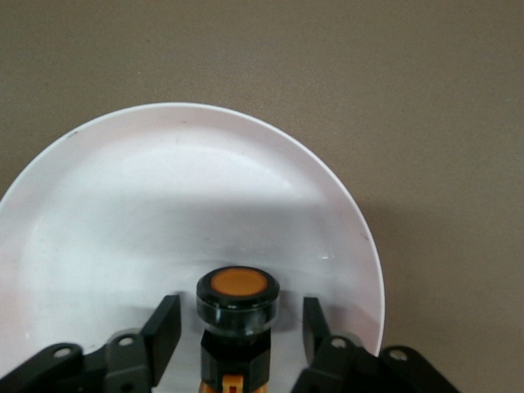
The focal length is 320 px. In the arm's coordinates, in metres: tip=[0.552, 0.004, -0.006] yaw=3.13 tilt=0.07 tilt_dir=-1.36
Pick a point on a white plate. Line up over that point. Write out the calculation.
White plate: pixel (164, 188)
Going straight down, the gripper lands at: (243, 313)
Gap right in the picture ≈ -0.036 m
Gap up in the picture ≈ 0.065 m
Picture right, in the arm's axes = (cos(yaw), sin(yaw)) = (cos(3.13), sin(3.13)) = (-1.000, 0.012)
Picture up, in the arm's axes = (-sin(yaw), cos(yaw)) = (-0.012, -1.000)
Move = gap right · picture right + gap up · picture up = -0.036 · (-1.000, 0.012) + 0.065 · (-0.012, -1.000) = (0.035, -0.065) m
Goal = tip + move = (0.552, 0.004) + (0.035, -0.065) = (0.587, -0.061) m
Distance to move = √(0.035² + (-0.065)²) = 0.074 m
Lined up before the move (within 0.02 m)? 0.074 ≥ 0.02, so no
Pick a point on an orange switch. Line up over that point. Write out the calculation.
Orange switch: pixel (238, 299)
Going straight down, the gripper lands at: (243, 313)
Gap right in the picture ≈ 0.002 m
Gap up in the picture ≈ 0.021 m
Picture right, in the arm's axes = (cos(yaw), sin(yaw)) = (cos(3.13), sin(3.13)) = (-1.000, 0.012)
Picture up, in the arm's axes = (-sin(yaw), cos(yaw)) = (-0.012, -1.000)
Move = gap right · picture right + gap up · picture up = 0.002 · (-1.000, 0.012) + 0.021 · (-0.012, -1.000) = (-0.002, -0.021) m
Goal = tip + move = (0.552, 0.004) + (-0.002, -0.021) = (0.550, -0.017) m
Distance to move = √((-0.002)² + (-0.021)²) = 0.021 m
Lined up before the move (within 0.02 m)? 0.021 ≥ 0.02, so no
